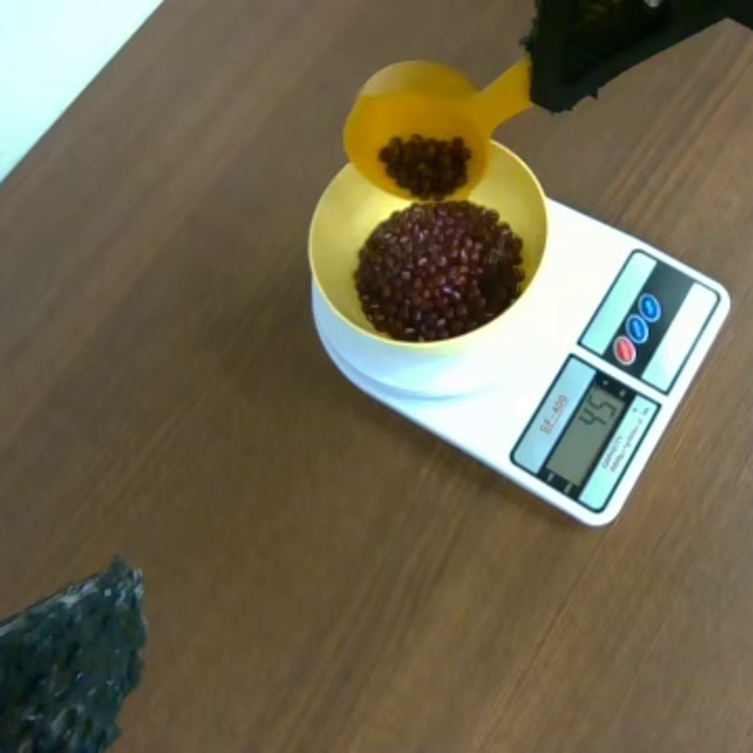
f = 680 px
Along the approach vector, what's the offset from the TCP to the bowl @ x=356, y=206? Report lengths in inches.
11.5 in
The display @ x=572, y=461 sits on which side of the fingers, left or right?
Right
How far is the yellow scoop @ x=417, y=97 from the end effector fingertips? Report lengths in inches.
9.4 in
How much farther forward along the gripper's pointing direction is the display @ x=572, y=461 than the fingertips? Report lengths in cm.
22.8 cm
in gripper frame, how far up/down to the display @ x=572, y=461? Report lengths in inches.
Down: 4.8 in
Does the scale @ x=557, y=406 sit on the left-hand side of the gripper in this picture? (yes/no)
No
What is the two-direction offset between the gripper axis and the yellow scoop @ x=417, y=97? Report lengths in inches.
Left: 0.8 in / up: 2.1 in
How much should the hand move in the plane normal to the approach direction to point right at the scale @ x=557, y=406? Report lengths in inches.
Right: 1.9 in / down: 3.9 in
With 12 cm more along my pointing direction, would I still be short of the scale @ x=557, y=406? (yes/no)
Yes
